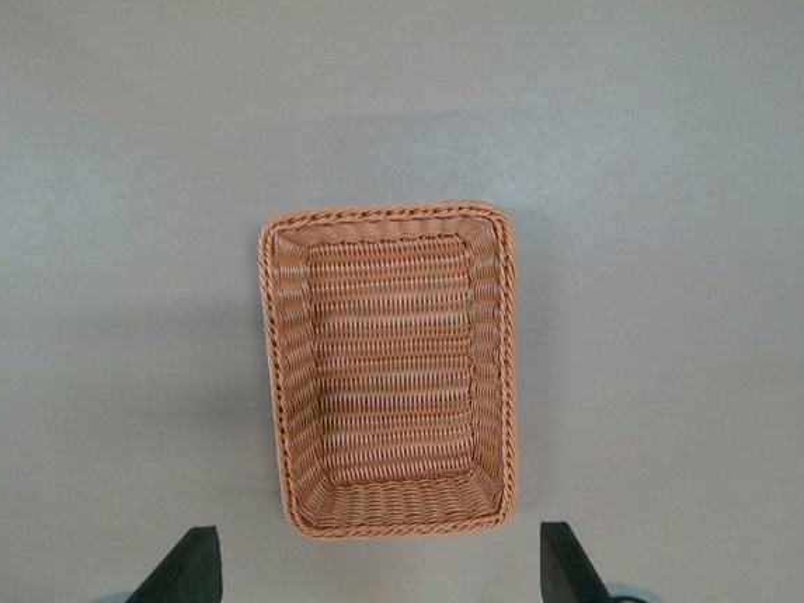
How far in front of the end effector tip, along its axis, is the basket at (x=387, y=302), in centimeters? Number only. 42.9
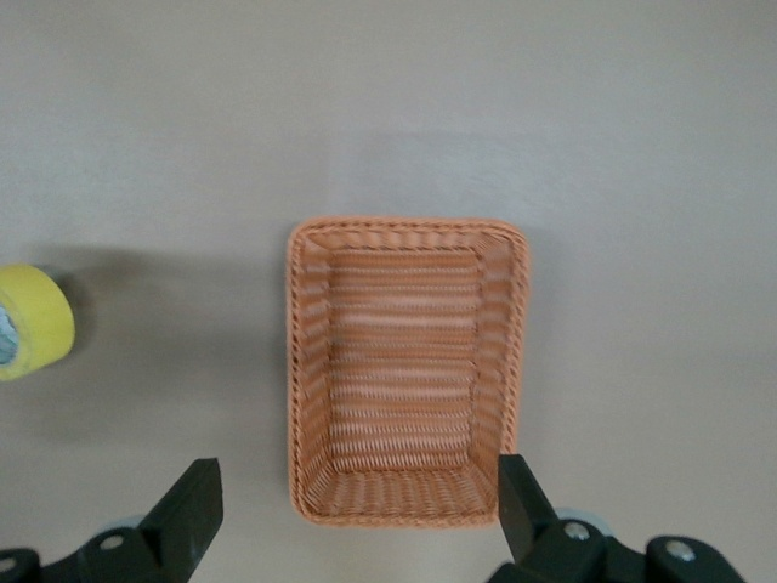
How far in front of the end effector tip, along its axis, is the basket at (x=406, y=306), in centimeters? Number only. 37.8
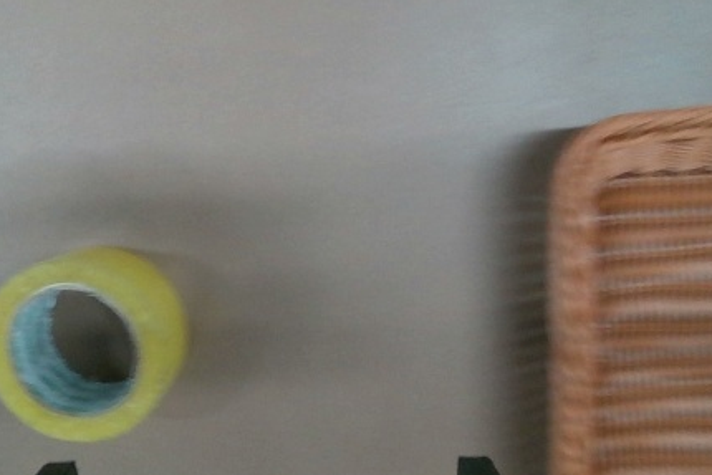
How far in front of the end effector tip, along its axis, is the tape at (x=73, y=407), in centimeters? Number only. 19.4
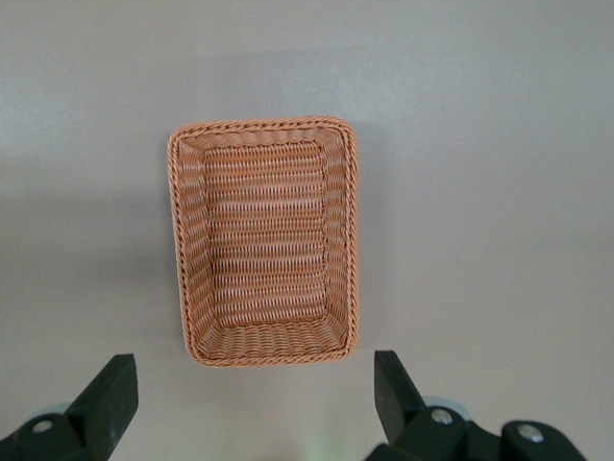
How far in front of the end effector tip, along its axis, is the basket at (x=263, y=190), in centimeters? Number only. 42.9
